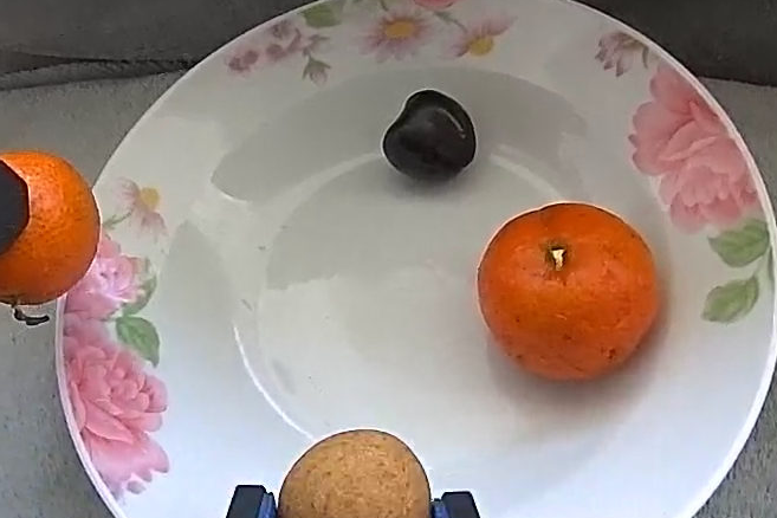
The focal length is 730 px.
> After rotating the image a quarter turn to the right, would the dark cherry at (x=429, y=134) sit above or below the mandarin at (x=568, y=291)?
Above
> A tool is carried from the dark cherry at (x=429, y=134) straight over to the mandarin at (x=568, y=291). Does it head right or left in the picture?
Right
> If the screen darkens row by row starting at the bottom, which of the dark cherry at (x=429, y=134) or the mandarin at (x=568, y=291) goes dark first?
The mandarin
